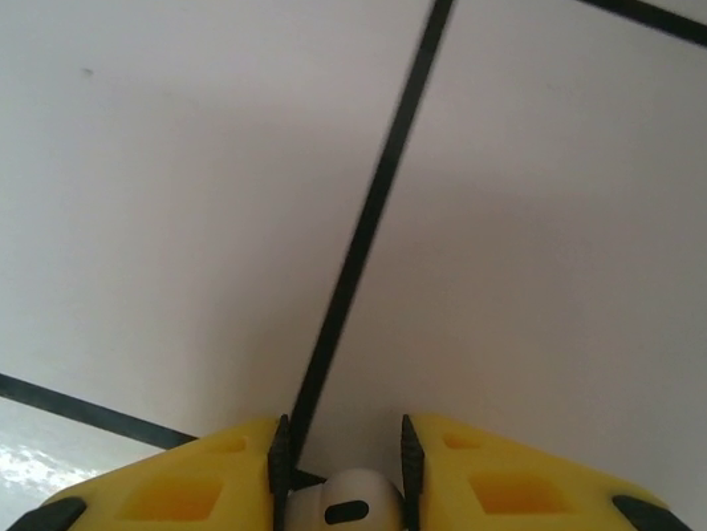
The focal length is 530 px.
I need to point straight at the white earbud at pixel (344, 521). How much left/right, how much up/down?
Adjust 0.0 cm left and 0.5 cm down.
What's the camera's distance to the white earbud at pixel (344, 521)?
About 8.5 cm.
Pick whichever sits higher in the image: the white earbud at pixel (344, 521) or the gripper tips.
The gripper tips are higher in the image.
